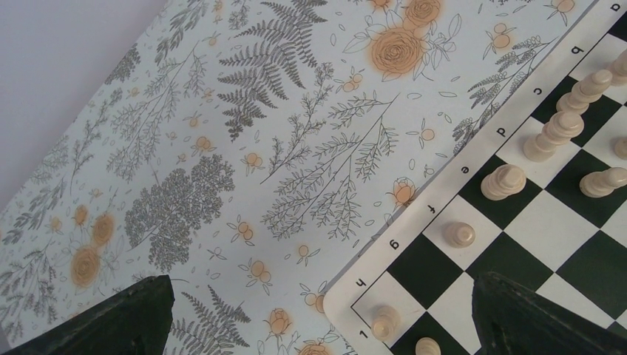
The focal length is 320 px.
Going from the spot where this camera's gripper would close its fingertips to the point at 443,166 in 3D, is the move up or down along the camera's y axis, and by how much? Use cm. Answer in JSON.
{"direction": "up", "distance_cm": 4.2}

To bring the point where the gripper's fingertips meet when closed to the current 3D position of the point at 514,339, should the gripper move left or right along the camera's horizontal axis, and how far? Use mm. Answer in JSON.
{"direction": "right", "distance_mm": 46}

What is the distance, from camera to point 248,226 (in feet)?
0.900

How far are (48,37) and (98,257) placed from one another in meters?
0.224

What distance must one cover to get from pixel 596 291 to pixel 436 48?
0.196m

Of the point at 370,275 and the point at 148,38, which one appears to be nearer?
the point at 370,275

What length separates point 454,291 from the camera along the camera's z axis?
0.703 feet

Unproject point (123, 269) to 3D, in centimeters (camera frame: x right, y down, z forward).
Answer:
(-18.5, 9.0, 30.7)

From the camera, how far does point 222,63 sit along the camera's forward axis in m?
0.319

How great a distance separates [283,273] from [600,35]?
28.4 cm

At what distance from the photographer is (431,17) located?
26.0 centimetres

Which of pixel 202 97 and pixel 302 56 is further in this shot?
pixel 202 97

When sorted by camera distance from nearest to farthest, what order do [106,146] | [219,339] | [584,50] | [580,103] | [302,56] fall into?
[580,103], [584,50], [219,339], [302,56], [106,146]

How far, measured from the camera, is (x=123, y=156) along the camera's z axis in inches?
13.28

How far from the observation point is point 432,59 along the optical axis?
0.252 m

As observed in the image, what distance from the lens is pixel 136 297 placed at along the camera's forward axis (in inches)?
3.10

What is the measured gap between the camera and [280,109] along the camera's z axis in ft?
0.944

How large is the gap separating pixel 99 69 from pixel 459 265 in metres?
0.423

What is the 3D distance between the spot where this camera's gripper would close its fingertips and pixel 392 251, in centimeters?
14.8

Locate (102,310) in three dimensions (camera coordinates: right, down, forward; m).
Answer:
(-0.047, 0.030, 0.071)

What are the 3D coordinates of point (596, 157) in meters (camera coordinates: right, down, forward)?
(0.182, -0.013, 0.204)

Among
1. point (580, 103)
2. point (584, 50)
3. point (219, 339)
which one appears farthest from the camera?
point (219, 339)

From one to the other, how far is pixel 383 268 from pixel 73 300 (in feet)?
1.024

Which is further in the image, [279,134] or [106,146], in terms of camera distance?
[106,146]

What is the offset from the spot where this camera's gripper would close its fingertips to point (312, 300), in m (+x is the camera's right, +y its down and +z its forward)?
(-0.004, 0.060, 0.149)

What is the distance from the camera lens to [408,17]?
0.266 metres

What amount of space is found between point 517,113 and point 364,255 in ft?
0.485
